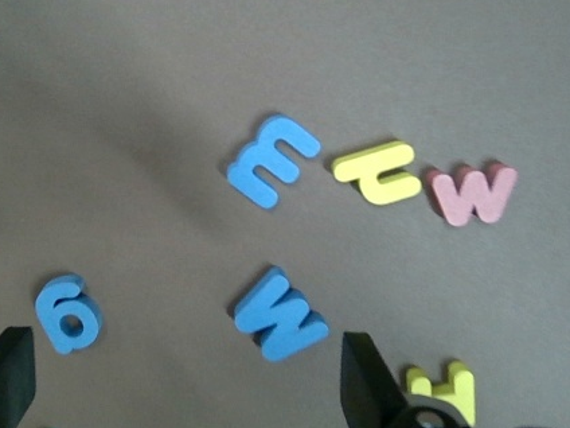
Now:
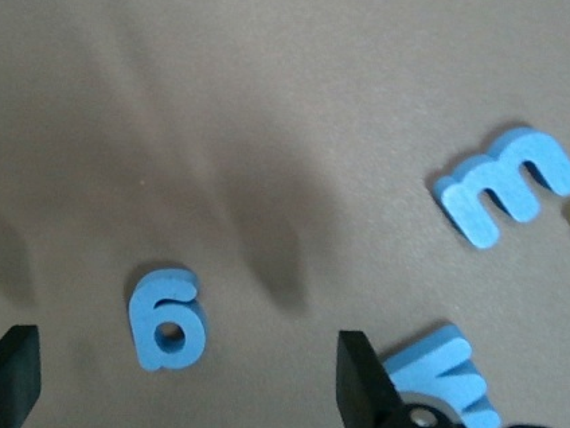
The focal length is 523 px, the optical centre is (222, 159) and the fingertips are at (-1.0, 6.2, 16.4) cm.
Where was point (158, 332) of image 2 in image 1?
[64, 323]
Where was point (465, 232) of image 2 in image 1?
[253, 199]
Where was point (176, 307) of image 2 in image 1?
[71, 303]
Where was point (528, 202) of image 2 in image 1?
[290, 167]
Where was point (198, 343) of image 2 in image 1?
[93, 327]
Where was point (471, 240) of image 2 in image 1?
[259, 204]
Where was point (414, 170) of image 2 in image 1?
[208, 162]
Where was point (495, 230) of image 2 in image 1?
[274, 193]
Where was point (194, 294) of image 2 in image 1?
[80, 290]
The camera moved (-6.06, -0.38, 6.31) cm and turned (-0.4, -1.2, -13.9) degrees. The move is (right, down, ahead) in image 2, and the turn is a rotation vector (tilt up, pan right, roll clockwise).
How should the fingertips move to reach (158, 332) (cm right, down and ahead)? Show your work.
Match in image 1: (64, 323)
Lens distortion: small
With the camera's turn undone = (64, 323) rotated by (0.4, 1.2, 13.9) degrees = (42, 277)
Shift in x = 42 − 158 = -116 px
Pixels from centre = 42 − 222 = -180 px
Depth = (focal length × move right − pixels from centre × move ahead) ÷ shift = (523 × (-6.06) − (-180) × 6.31) ÷ (-116) = (-3169.38 − (-1135.8)) ÷ (-116) = -2033.58 ÷ (-116) = 17.5 cm
Right of the camera = (x − centre x) × depth ÷ focal length = (158 − 222) × 17.5 ÷ 523 = -2.1 cm
Down from the camera = (y − centre y) × depth ÷ focal length = (332 − 159) × 17.5 ÷ 523 = 5.8 cm
From the fingertips = (right, down, depth) − fingertips = (-2.1, 5.8, 17.5) − (-1.0, 6.2, 16.4) = (-1.1, -0.4, 1.1) cm
Between the fingers? maybe
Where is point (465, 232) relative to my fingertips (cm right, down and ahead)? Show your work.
Match in image 1: (253, 199)
Lens distortion: small
With the camera's turn undone = (253, 199) rotated by (0.4, 1.2, 13.9) degrees = (254, 203)
Shift in x = 254 − 465 = -211 px
Pixels from centre = 254 − 222 = 32 px
Depth = (focal length × move right − pixels from centre × move ahead) ÷ shift = (523 × (-6.06) − 32 × 6.31) ÷ (-211) = (-3169.38 − 201.92) ÷ (-211) = -3371.3 ÷ (-211) = 16.0 cm
Right of the camera = (x − centre x) × depth ÷ focal length = (465 − 222) × 16.0 ÷ 523 = 7.4 cm
Down from the camera = (y − centre y) × depth ÷ focal length = (232 − 159) × 16.0 ÷ 523 = 2.2 cm
From the fingertips = (right, down, depth) − fingertips = (7.4, 2.2, 16.0) − (-1.0, 6.2, 16.4) = (8.4, -4.0, -0.4) cm
Between the fingers? no
